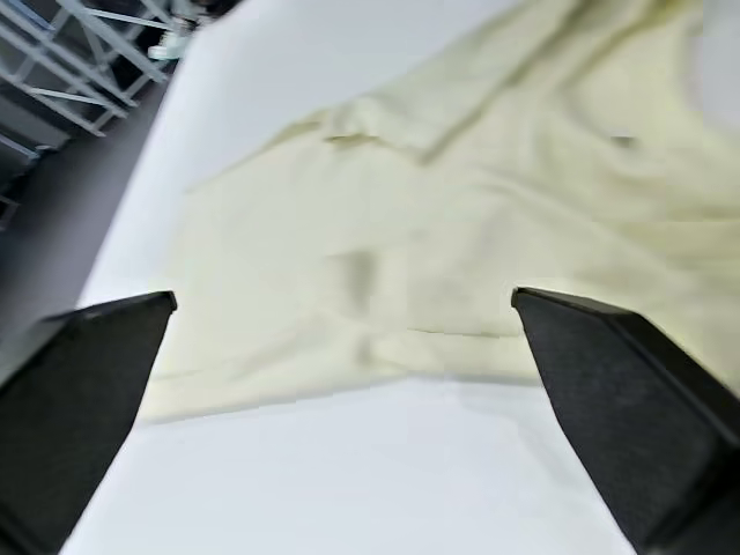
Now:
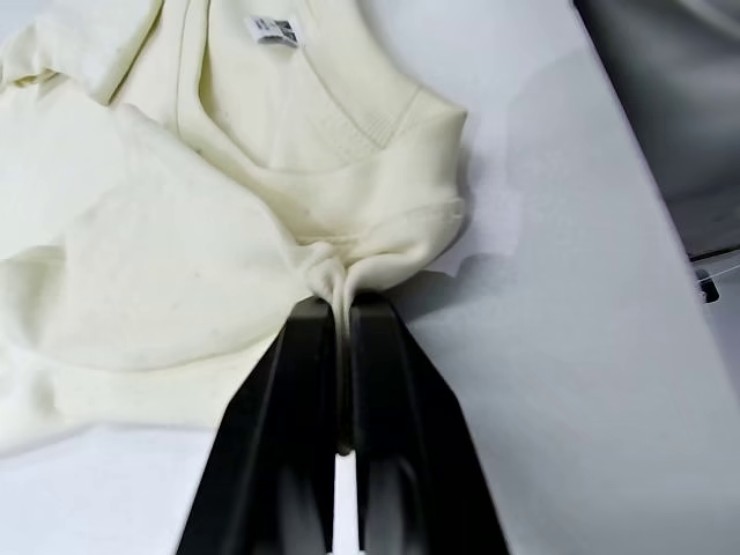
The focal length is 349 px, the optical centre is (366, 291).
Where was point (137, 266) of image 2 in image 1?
[434, 283]
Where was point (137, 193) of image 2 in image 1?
[430, 238]
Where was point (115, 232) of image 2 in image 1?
[413, 261]
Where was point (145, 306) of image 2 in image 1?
[442, 309]
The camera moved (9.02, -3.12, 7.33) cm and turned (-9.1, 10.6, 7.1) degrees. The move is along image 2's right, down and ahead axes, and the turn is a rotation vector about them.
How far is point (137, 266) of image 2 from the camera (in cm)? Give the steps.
Same point in image 1: (434, 283)
Lens distortion: small
With the camera's turn undone = (434, 283) rotated by (9.1, -10.6, -7.1) degrees = (364, 223)
Shift in x = 364 - 137 = 227 px
Pixels from centre = 364 - 366 = -2 px
Depth = (focal length * move right - pixels from centre * move ahead) / shift = (349 * 9.02 - (-2) * 7.33) / 227 = (3147.98 - (-14.66)) / 227 = 3162.64 / 227 = 13.9 cm
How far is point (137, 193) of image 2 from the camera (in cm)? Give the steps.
Same point in image 1: (430, 238)
Lens distortion: small
With the camera's turn undone = (430, 238) rotated by (9.1, -10.6, -7.1) degrees = (355, 177)
Shift in x = 355 - 137 = 218 px
Pixels from centre = 355 - 366 = -11 px
Depth = (focal length * move right - pixels from centre * move ahead) / shift = (349 * 9.02 - (-11) * 7.33) / 218 = (3147.98 - (-80.63)) / 218 = 3228.61 / 218 = 14.8 cm
